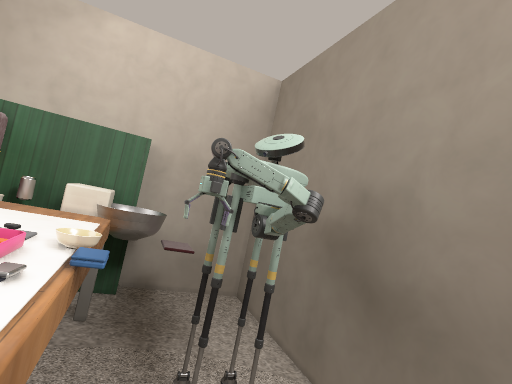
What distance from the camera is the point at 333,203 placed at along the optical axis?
2095 mm

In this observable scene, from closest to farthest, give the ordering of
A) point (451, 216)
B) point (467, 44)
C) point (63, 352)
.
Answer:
point (451, 216), point (467, 44), point (63, 352)

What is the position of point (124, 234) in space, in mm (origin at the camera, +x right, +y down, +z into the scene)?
(-987, 319, 2229)

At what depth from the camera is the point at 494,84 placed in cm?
125.8

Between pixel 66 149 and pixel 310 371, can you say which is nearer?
pixel 310 371

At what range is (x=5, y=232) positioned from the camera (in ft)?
3.309

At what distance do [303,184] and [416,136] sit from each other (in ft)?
2.224

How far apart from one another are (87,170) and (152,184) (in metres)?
0.608

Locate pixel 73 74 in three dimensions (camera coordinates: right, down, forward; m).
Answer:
(-1.673, -1.077, 2.722)

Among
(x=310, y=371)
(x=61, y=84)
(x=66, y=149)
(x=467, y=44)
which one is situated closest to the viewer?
(x=467, y=44)

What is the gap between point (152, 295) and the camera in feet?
9.357

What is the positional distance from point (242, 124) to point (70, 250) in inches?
98.37

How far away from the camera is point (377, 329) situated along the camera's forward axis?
5.028ft

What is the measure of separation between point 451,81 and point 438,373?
131.9 cm

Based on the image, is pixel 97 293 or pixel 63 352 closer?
pixel 63 352

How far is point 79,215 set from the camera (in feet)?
6.803

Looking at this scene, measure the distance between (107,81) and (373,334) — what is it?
2.993 m

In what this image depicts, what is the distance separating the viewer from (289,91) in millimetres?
3228

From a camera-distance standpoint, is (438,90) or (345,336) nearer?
(438,90)

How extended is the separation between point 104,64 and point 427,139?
2.812 meters

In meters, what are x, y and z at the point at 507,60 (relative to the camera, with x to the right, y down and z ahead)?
(1.042, -0.545, 1.230)

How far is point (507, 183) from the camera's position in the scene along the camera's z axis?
1.134 m

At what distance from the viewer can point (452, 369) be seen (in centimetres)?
117.1
